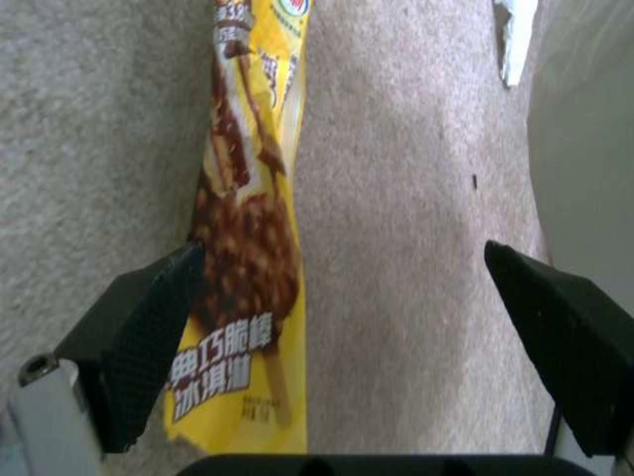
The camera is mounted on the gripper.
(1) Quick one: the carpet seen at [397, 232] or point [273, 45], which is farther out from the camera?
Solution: the carpet seen at [397, 232]
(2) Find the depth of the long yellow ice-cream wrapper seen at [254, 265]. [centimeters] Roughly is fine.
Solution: around 15 cm
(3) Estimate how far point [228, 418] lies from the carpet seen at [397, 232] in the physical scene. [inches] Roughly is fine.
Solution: around 7 in
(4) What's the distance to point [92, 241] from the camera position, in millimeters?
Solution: around 137 mm
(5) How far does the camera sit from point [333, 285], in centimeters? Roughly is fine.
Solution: around 23 cm
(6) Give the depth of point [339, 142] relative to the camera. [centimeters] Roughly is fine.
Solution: around 23 cm
